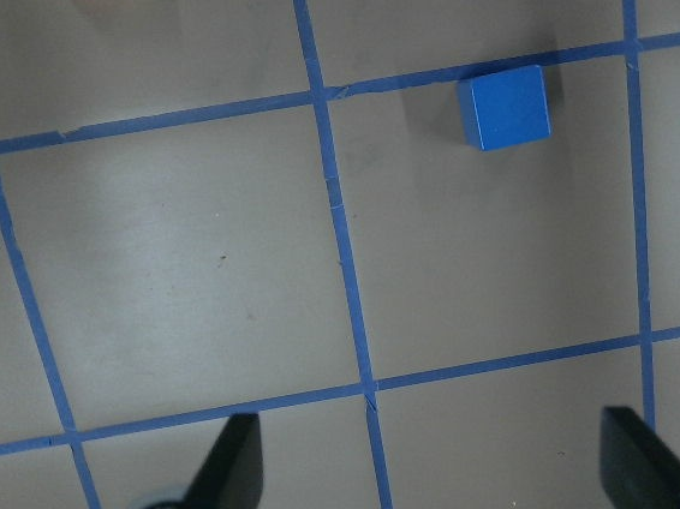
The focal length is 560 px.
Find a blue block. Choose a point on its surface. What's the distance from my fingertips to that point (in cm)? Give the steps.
Where the fingertips would meet: pixel (426, 421), depth ≈ 16.0 cm
Blue block: pixel (505, 112), depth ≈ 37.6 cm
Ahead = object depth - fingertip depth = 37.6 - 16.0 = 21.6 cm
Right of the fingertips ≈ 6.9 cm
Down from the fingertips ≈ -13.1 cm
Total distance = √(ahead² + right² + down²) = √(21.6² + 6.9² + (-13.1)²) = 26.2 cm
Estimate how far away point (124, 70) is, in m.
0.40
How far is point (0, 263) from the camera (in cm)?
42.4
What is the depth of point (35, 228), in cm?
42.1
